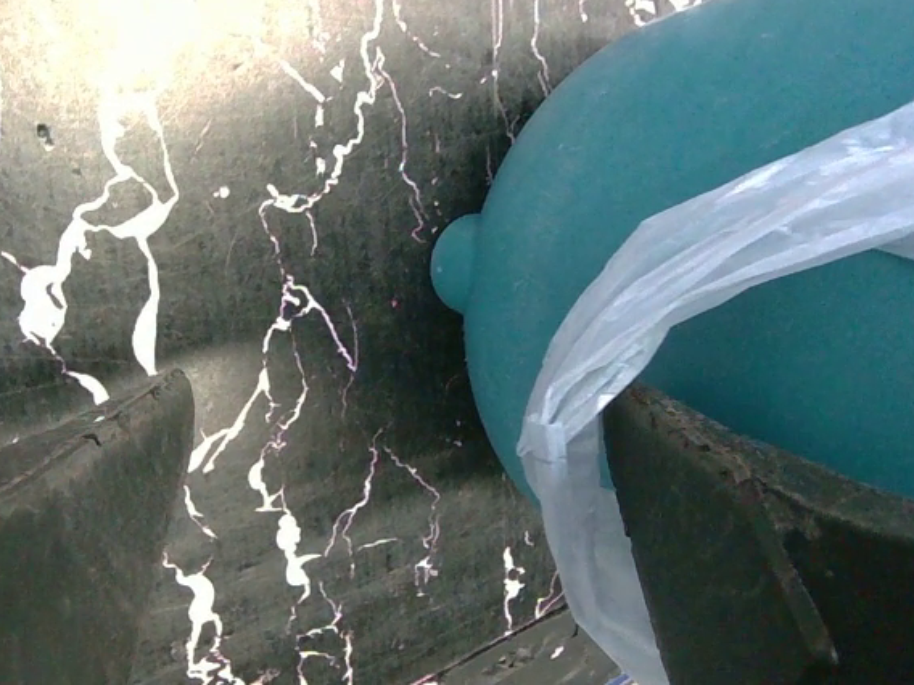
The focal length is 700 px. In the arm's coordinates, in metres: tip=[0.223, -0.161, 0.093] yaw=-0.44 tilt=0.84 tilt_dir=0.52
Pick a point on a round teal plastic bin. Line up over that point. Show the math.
Round teal plastic bin: at (890, 367)
Going straight down, the gripper lands at: (258, 313)
Error right in the image ≈ 0.054 m
Error up in the image ≈ 0.015 m (as if seen from straight overhead; perspective puts the point's pixel below the landing spot)
Image right, in the arm's axes = (cos(yaw), sin(yaw)) = (cos(-0.44), sin(-0.44)) = (0.905, -0.426)
Image up, in the arm's axes = (-sin(yaw), cos(yaw)) = (0.426, 0.905)
Move = error right × image right + error up × image up = 0.054 × (0.905, -0.426) + 0.015 × (0.426, 0.905) = (0.055, -0.009) m
Target = tip + move = (0.223, -0.161) + (0.055, -0.009) = (0.278, -0.170) m
Length of the move = √(0.055² + (-0.009)²) = 0.056 m
Lined up before the move (within 0.02 m)? 0.056 ≥ 0.02, so no
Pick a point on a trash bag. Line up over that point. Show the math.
Trash bag: at (905, 187)
Going straight down, the gripper lands at: (258, 313)
Error right in the image ≈ 0.048 m
Error up in the image ≈ 0.045 m
Image right, in the arm's axes = (cos(yaw), sin(yaw)) = (cos(-0.44), sin(-0.44)) = (0.905, -0.426)
Image up, in the arm's axes = (-sin(yaw), cos(yaw)) = (0.426, 0.905)
Move = error right × image right + error up × image up = 0.048 × (0.905, -0.426) + 0.045 × (0.426, 0.905) = (0.063, 0.020) m
Target = tip + move = (0.223, -0.161) + (0.063, 0.020) = (0.286, -0.141) m
Length of the move = √(0.063² + 0.020²) = 0.066 m
Lined up before the move (within 0.02 m)? 0.066 ≥ 0.02, so no
